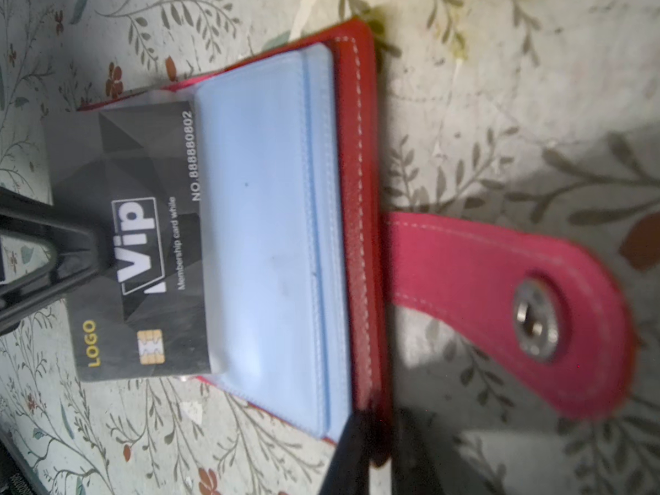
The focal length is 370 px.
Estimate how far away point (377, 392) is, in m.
0.091
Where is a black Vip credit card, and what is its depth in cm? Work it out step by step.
Position in the image: (125, 179)
Opposite edges: (118, 107), (146, 375)
Span in pixels = sqrt((146 - 118)^2 + (375 - 107)^2) = 269 px
True span ≈ 8.1 cm
Distance from the camera = focal length * true span / span in pixels = 370 * 8.1 / 269 = 11.1 cm
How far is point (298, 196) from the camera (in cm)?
9.2
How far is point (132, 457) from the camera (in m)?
0.191
